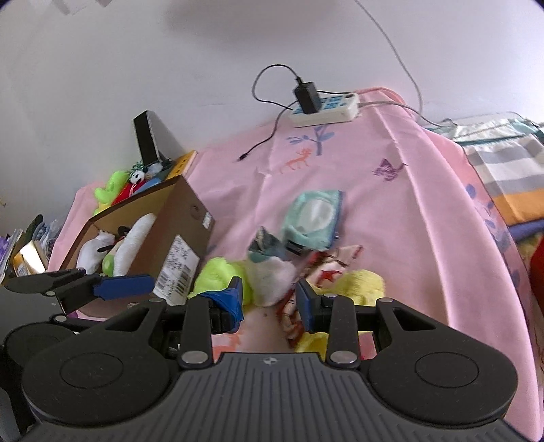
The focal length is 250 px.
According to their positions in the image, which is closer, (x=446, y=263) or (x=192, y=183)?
(x=446, y=263)

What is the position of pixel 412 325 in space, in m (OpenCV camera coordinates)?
(0.047, 0.035, 0.070)

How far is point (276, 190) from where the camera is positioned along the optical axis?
0.434 m

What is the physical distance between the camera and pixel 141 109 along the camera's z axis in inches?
25.73

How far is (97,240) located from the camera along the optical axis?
46.2 cm

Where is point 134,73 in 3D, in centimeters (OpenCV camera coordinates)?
(-39.8, -43.0, 56.9)

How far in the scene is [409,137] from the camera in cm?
38.4

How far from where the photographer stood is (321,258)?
297 millimetres

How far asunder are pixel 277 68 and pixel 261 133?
0.183m

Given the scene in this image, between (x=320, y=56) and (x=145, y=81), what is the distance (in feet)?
1.614

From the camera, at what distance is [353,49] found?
1.656 feet

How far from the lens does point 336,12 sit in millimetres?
440

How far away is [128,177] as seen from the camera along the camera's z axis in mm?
748

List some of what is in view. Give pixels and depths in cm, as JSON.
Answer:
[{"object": "white soft toy", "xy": [272, 275], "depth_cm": 25.9}]

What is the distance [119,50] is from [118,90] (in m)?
0.134

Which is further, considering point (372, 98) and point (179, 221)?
point (372, 98)

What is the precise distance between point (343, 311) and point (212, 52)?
676 millimetres

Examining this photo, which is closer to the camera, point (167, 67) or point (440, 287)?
point (440, 287)
